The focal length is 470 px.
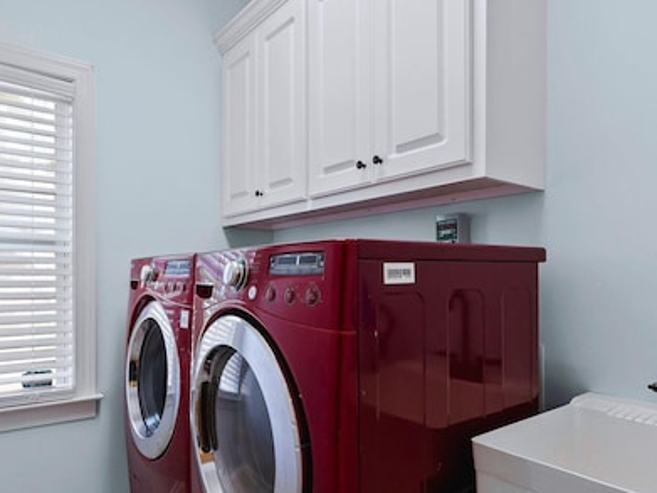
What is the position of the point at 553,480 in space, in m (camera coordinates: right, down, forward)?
(0.41, 0.43, 0.83)

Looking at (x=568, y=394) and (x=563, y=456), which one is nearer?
(x=563, y=456)

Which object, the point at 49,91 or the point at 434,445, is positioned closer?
the point at 434,445

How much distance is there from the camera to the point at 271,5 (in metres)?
2.08

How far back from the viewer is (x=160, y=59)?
2.32 metres

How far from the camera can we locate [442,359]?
1041 millimetres

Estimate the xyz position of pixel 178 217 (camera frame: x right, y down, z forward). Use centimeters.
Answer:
(-74, -13, 234)

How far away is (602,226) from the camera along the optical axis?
1380mm

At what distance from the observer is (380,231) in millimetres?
2018

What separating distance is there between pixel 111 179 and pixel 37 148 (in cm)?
30

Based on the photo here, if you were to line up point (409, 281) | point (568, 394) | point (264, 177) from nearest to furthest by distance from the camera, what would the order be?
point (409, 281)
point (568, 394)
point (264, 177)

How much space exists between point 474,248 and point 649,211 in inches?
21.7

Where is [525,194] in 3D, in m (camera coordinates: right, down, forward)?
(0.65, -0.17, 1.56)

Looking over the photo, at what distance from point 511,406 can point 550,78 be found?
101 cm

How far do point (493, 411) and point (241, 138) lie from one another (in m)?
1.71

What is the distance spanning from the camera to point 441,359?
104cm

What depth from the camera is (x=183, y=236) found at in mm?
2348

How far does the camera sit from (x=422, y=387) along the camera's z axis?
990mm

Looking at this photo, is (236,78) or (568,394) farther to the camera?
(236,78)

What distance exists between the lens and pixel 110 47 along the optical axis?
218 centimetres

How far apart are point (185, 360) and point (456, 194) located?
1045 mm

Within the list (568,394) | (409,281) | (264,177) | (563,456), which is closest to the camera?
(409,281)

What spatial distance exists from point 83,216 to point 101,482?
118 centimetres
